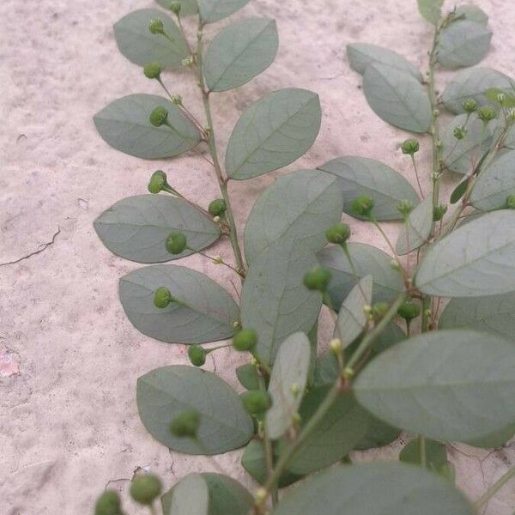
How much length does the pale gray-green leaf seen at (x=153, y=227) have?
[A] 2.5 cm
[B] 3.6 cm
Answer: [A] 2.5 cm
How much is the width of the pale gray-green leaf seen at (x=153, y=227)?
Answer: 1.4 cm
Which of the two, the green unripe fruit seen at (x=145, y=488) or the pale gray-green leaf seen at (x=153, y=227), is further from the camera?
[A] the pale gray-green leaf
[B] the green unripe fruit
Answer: [A] the pale gray-green leaf
